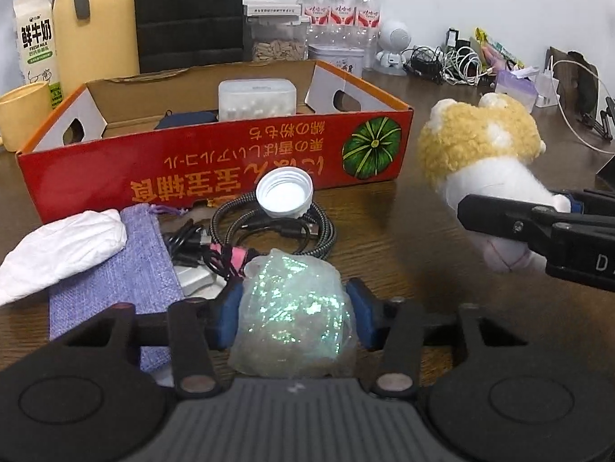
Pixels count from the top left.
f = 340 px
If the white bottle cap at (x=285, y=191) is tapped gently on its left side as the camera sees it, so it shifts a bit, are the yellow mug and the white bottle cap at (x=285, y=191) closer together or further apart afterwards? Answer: Further apart
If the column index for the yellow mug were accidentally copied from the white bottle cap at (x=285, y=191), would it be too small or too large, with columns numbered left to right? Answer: Too large
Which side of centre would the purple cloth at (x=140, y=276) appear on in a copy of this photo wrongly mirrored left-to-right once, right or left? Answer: Right
